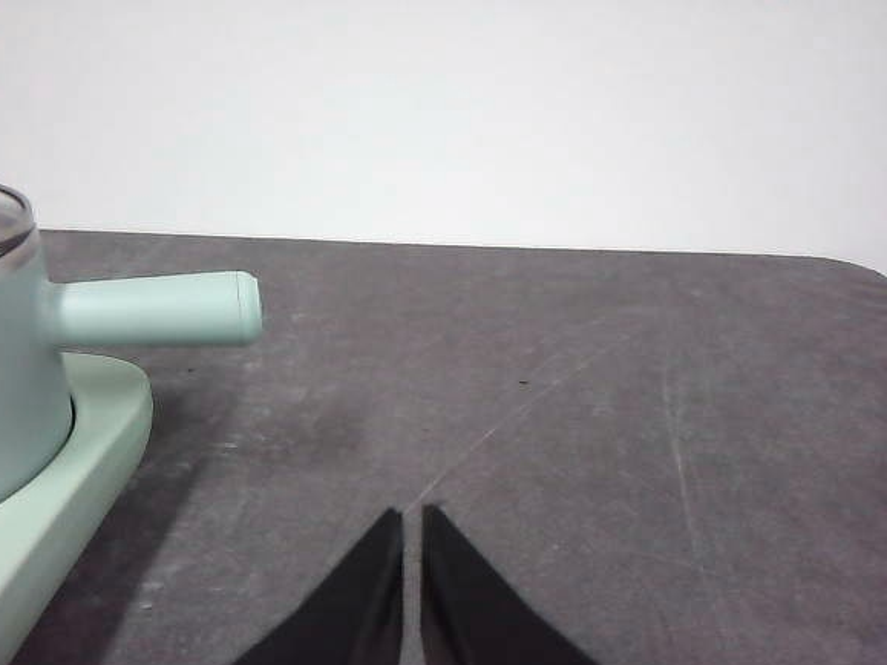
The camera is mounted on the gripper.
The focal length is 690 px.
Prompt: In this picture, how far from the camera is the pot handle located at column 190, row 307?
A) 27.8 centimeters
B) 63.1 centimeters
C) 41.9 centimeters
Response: A

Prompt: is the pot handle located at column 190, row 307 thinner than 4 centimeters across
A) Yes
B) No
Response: A

